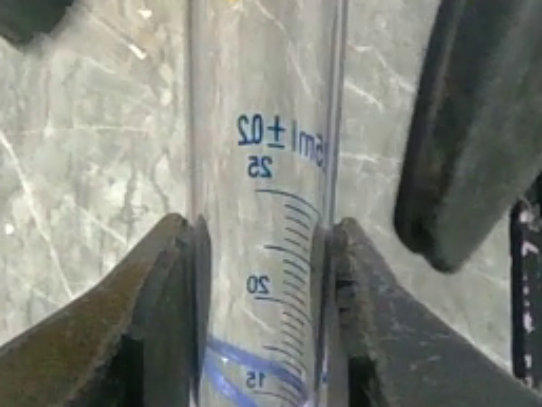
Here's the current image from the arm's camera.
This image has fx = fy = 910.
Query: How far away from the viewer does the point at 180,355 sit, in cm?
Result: 12.0 cm
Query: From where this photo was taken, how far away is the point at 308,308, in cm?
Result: 12.7 cm
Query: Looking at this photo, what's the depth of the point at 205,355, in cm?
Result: 12.9 cm
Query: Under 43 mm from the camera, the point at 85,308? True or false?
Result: False
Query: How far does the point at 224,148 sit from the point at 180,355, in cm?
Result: 2.7 cm
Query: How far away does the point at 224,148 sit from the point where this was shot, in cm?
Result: 12.0 cm
